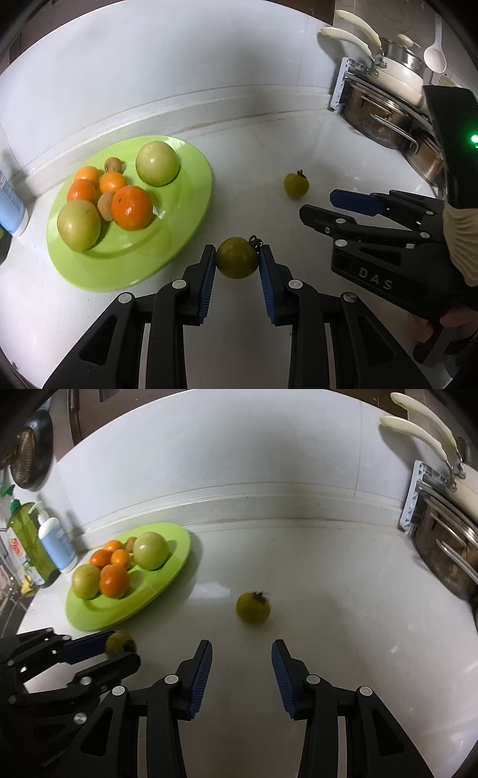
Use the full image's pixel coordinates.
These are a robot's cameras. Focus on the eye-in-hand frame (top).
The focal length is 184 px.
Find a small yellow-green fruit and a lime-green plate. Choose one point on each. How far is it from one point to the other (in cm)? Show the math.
Small yellow-green fruit: pixel (236, 265), depth ≈ 10.6 cm
Lime-green plate: pixel (185, 198), depth ≈ 17.3 cm
Gap in the image plane ≈ 6.5 cm
Depth gap = 17.3 − 10.6 = 6.7 cm
Straight-line distance = √(gap in the image plane² + depth gap²) = √(6.5² + 6.7²) = 9.3 cm
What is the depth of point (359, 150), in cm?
29.1
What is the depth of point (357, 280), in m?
0.07
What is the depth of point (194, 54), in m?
0.20
